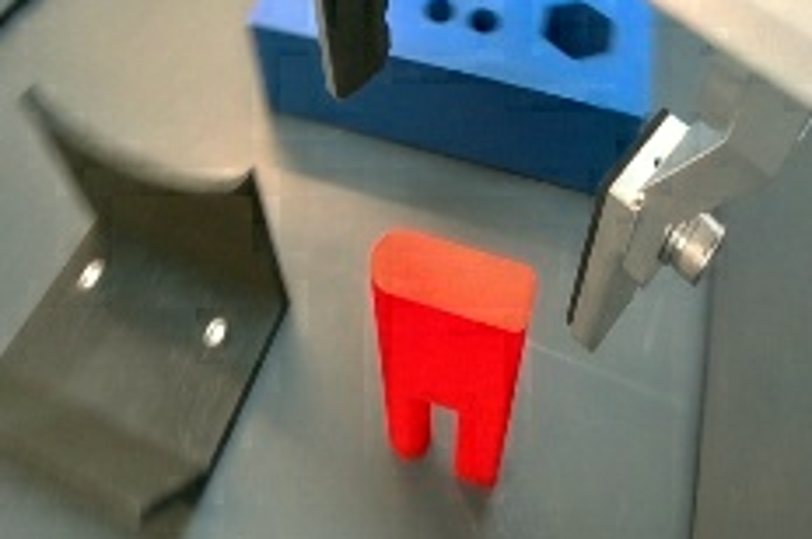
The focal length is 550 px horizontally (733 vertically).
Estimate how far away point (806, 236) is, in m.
0.258
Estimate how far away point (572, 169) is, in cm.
31.6
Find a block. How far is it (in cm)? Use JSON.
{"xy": [453, 323], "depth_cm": 17.0}
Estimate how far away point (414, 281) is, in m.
0.172
